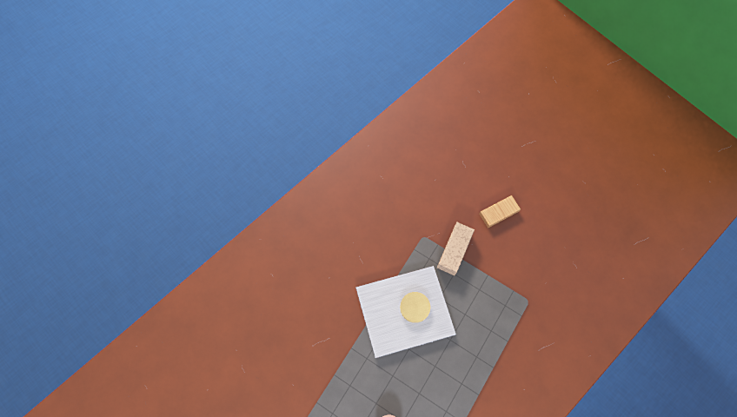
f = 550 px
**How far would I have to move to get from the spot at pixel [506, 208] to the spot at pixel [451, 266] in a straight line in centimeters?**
15 cm.

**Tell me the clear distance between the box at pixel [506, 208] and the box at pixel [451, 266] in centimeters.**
3 cm.

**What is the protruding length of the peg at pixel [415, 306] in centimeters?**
1 cm.

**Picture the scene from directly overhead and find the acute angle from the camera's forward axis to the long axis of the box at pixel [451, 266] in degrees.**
22°.

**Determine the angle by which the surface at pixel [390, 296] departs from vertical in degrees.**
90°.

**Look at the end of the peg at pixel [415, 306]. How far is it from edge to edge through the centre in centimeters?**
5 cm.

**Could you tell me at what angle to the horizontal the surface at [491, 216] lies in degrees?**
1°.

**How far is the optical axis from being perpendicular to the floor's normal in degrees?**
71°.

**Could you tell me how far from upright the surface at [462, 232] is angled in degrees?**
90°.

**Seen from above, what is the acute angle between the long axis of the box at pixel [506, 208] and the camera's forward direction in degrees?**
59°.

